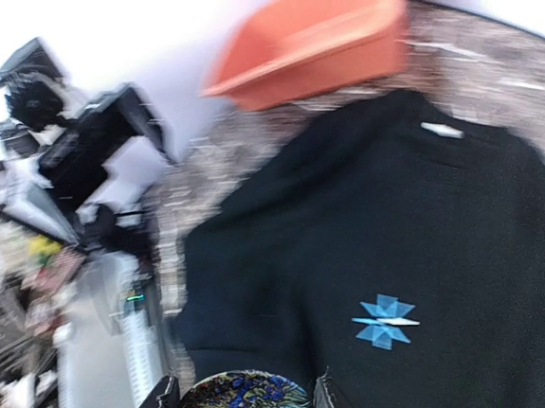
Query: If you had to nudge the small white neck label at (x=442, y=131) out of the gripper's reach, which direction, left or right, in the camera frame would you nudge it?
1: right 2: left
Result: 1
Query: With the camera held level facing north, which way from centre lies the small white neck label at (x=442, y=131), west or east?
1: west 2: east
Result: 2
